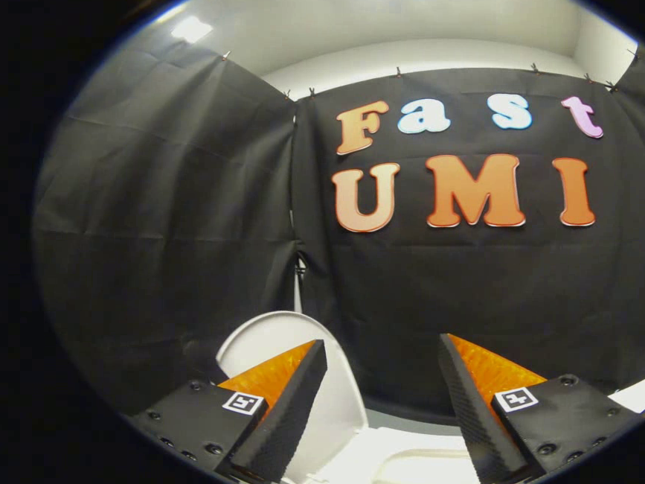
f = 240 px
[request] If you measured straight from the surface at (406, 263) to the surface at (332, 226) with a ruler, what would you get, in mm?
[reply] 446
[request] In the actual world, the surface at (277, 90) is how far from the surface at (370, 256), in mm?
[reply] 1326
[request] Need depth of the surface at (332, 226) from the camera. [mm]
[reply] 1233
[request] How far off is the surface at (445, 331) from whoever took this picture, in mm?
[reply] 823
